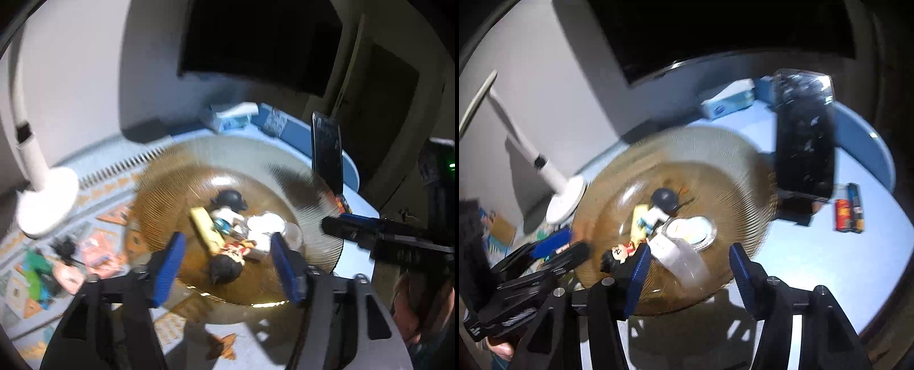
Depth-wise, how much farther is the tissue box at column 227, row 116 than the point at column 313, row 172?
Answer:
7.0 in
Compare the depth of the dark-haired figurine at column 227, row 264 and the stand at column 326, row 153. Which is farther?
Answer:
the stand
Between the yellow block at column 206, row 229 and the point at column 218, row 44, which is further from where the shot was taken?
Answer:
the point at column 218, row 44
